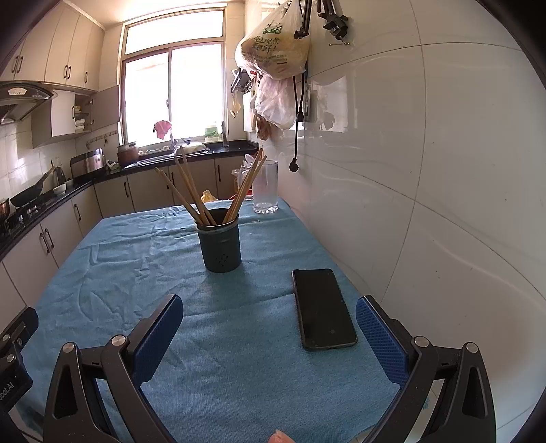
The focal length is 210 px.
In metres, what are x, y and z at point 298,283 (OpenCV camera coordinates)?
(0.050, 0.080, 0.344)

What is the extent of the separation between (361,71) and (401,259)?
431 millimetres

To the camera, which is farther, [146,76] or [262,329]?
[146,76]

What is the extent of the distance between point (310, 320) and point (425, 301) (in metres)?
0.23

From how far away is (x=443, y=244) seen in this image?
25.6 centimetres

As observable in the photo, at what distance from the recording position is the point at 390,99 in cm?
29.5

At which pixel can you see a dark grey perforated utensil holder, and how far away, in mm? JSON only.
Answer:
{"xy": [220, 241], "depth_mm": 354}

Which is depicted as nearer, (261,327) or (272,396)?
(272,396)

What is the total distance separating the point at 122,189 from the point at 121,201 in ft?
0.33

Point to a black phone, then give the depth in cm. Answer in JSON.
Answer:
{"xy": [322, 308], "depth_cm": 29.4}

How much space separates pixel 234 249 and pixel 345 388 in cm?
29.2

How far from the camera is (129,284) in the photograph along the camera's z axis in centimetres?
34.3

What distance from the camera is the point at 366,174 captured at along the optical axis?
433 mm

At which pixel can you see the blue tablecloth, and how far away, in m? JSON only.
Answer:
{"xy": [143, 259], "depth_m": 0.415}

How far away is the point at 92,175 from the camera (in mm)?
1258

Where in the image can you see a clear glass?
(265,187)

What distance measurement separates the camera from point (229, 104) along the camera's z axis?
67.72 inches

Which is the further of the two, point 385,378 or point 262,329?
point 262,329

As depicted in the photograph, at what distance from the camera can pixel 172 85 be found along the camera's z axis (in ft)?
5.12

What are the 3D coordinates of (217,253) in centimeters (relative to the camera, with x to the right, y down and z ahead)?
(-9.1, 3.1, 36.5)

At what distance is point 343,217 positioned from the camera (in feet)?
1.87
